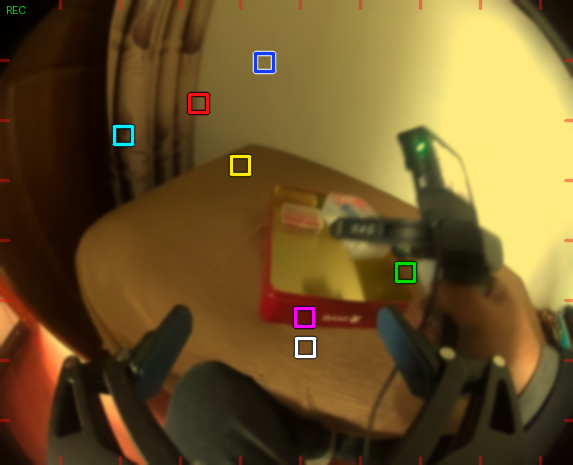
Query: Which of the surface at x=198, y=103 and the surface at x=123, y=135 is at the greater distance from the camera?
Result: The surface at x=198, y=103 is the farther one.
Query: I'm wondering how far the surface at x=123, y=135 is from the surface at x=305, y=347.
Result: My estimate is 73.8 cm.
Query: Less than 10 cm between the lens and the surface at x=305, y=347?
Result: no
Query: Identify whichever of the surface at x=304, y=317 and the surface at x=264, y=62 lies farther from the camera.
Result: The surface at x=264, y=62, by depth.
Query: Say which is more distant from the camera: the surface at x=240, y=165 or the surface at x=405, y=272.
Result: Probably the surface at x=240, y=165.
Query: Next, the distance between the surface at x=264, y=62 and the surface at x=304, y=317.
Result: Roughly 76.1 cm in a straight line.
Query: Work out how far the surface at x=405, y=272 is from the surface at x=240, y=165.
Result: About 48.8 cm, straight-line.
